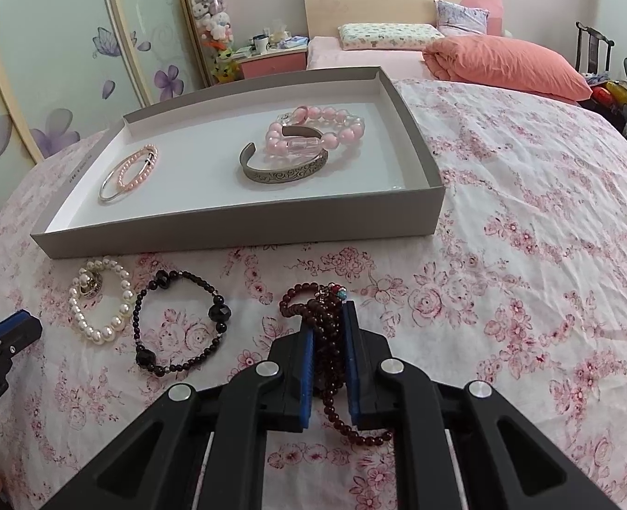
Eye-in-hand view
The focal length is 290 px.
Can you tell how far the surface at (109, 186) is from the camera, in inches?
approx. 9.2in
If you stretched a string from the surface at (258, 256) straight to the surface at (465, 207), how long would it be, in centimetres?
approx. 13.0cm
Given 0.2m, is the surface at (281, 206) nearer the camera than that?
yes
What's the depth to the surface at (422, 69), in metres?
approx. 1.090m
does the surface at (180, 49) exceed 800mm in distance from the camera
yes
